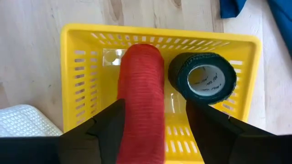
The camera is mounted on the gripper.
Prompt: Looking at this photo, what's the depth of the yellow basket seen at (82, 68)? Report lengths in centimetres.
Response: 13.8 centimetres.

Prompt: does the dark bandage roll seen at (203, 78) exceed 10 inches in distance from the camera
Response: Nope.

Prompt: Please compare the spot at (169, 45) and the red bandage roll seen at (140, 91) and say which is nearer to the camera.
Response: The red bandage roll seen at (140, 91).

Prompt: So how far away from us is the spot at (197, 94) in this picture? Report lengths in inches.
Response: 4.8 inches.

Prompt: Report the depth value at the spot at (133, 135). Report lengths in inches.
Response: 4.1 inches.

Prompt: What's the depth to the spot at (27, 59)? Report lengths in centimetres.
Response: 17.3 centimetres.

